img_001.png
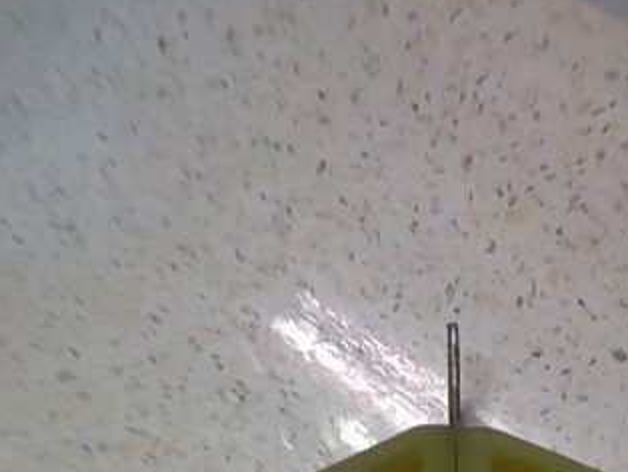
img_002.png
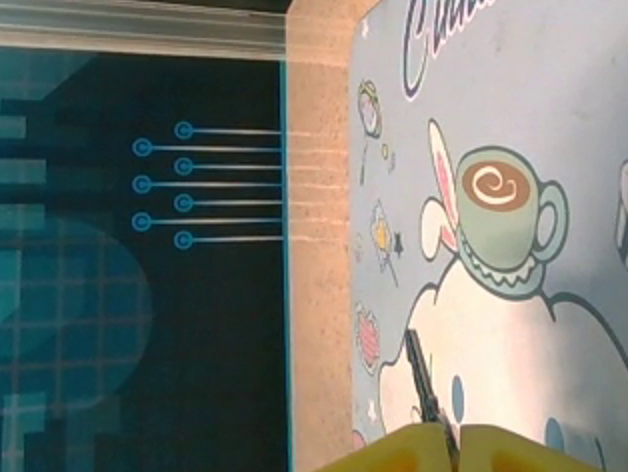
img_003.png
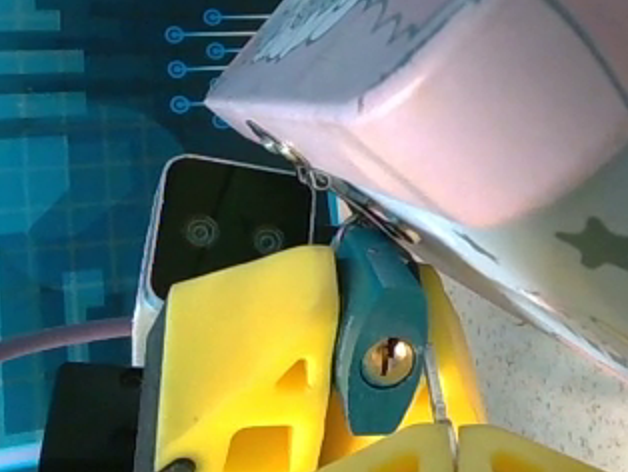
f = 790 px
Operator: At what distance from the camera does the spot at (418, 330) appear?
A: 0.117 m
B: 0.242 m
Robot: A
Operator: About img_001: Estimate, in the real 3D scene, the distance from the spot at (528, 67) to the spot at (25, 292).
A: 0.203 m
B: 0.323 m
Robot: A
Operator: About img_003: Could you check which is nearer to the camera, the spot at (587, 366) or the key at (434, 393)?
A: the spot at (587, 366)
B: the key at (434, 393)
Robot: B
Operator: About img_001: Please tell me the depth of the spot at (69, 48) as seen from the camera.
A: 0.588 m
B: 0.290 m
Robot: B
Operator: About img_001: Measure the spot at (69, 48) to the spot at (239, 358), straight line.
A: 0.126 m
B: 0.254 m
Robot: A
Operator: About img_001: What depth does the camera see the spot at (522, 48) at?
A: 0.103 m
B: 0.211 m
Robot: B
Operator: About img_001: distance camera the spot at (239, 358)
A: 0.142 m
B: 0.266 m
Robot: B
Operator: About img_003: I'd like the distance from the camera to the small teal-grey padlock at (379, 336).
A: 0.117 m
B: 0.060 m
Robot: A
